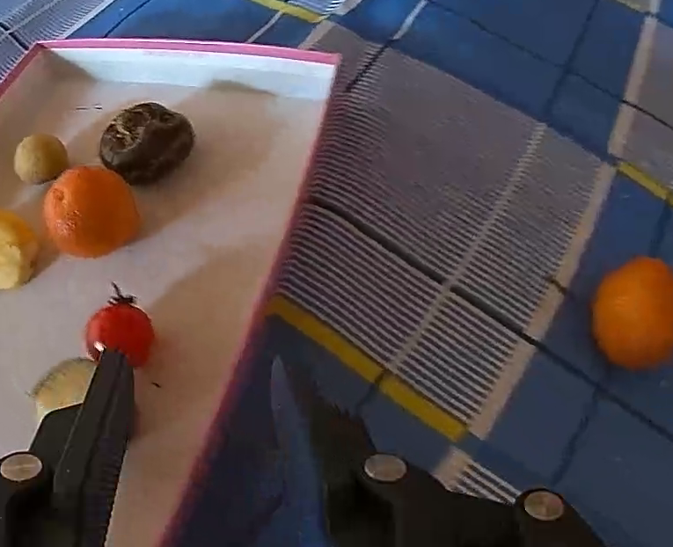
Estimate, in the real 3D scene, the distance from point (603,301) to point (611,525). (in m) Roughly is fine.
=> 0.08 meters
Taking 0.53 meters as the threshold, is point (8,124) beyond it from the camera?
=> no
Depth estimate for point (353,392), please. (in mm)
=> 193 millimeters
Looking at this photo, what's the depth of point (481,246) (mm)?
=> 223 millimeters
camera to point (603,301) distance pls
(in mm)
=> 189 millimeters
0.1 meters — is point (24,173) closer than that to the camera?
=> no
